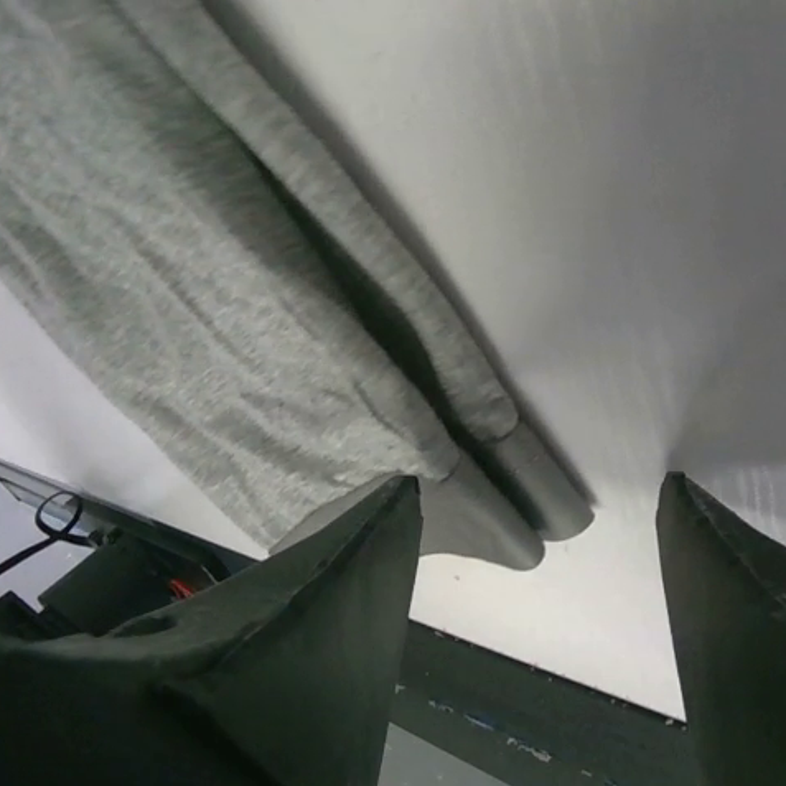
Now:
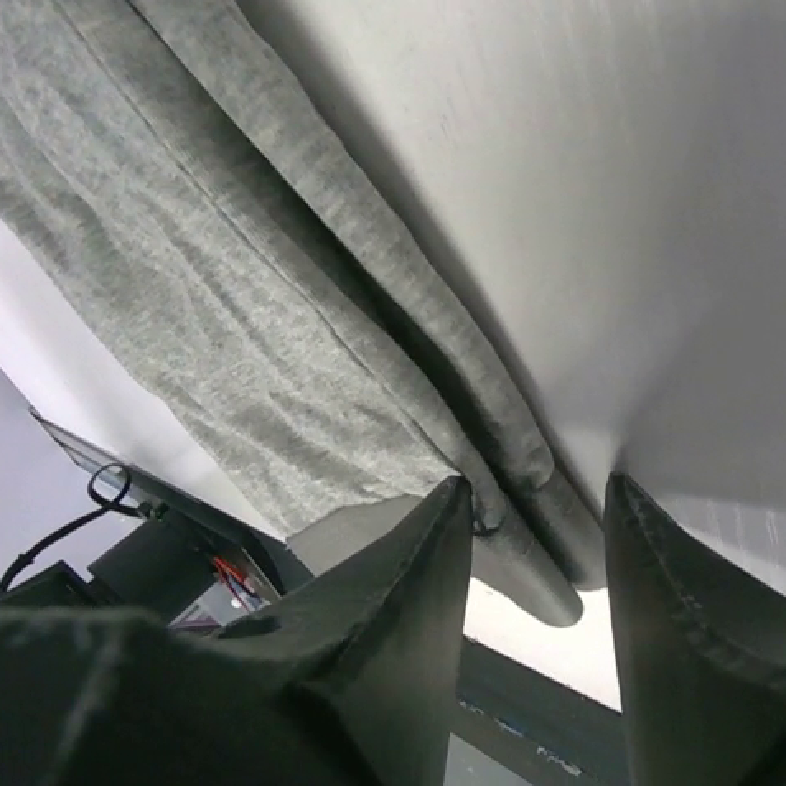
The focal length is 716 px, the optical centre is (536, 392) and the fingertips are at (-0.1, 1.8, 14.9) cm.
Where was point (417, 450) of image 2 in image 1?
[378, 422]
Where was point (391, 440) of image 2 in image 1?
[354, 415]
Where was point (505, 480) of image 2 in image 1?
[466, 438]
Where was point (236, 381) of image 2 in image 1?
[208, 388]
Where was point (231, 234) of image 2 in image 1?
[197, 233]
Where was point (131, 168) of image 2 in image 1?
[99, 182]
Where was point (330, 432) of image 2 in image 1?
[300, 420]
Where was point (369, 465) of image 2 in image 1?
[338, 446]
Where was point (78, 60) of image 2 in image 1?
[43, 81]
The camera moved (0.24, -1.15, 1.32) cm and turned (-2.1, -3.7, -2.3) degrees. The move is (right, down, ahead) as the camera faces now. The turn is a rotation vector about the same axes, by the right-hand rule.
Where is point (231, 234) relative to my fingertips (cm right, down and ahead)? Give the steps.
Match in image 1: (197, 233)
Lens distortion: small
With the camera's turn undone = (197, 233) rotated by (2.1, 3.7, 2.3) degrees = (256, 198)
Shift in y = 198 - 234 = -36 px
Pixels from centre = 198 - 392 = -194 px
Depth = (focal length * move down - pixels from centre * move ahead) / shift = (716 * (-1.15) - (-194) * 1.32) / (-36) = (-823.4 - (-256.08)) / (-36) = -567.32 / (-36) = 15.8 cm
Right of the camera = (x - centre x) * depth / focal length = (231 - 536) * 15.8 / 716 = -6.7 cm
Down from the camera = (y - centre y) * depth / focal length = (234 - 392) * 15.8 / 716 = -3.5 cm
From the fingertips = (right, down, depth) - fingertips = (-6.7, -3.5, 15.8) - (-0.1, 1.8, 14.9) = (-6.6, -5.3, 0.9) cm
Would the fingertips close on that exact spot? no
